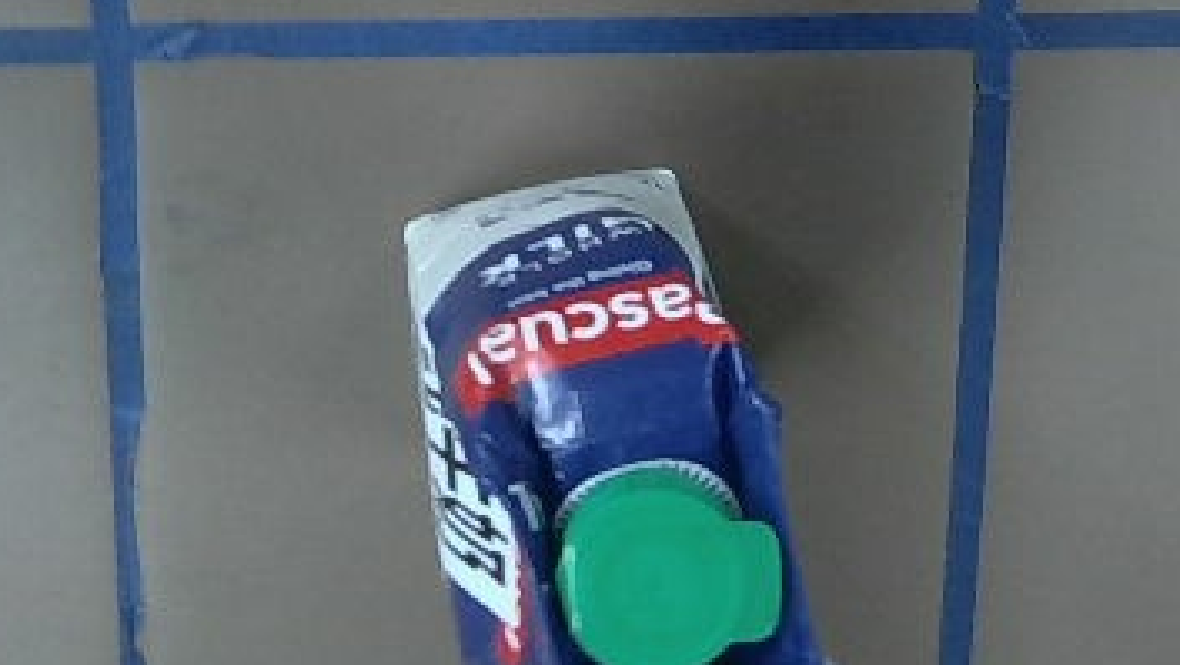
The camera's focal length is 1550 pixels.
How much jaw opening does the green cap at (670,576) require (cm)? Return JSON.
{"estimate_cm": 3.2}

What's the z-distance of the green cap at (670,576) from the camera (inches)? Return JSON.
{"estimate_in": 9.4}

